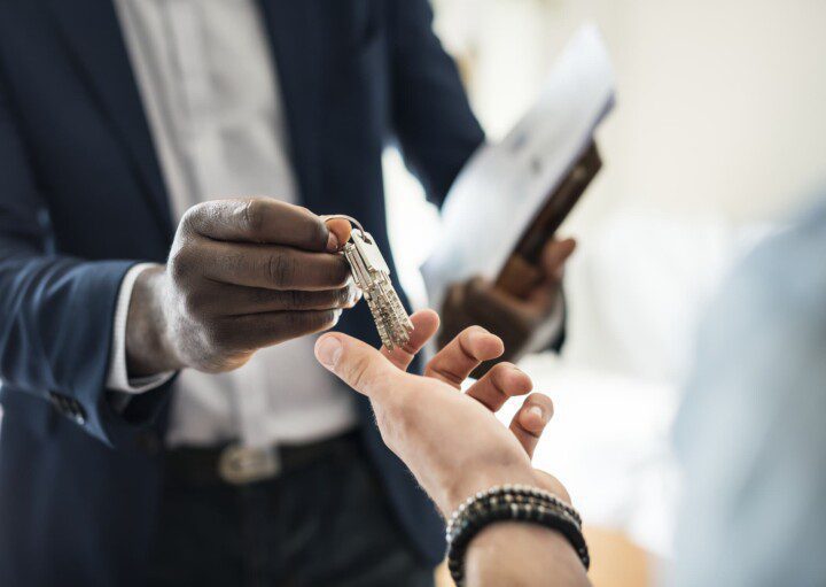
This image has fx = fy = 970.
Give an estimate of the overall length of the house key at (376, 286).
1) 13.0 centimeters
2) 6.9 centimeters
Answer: 2)
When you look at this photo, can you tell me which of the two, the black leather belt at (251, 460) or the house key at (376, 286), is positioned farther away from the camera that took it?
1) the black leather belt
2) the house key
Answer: 1)
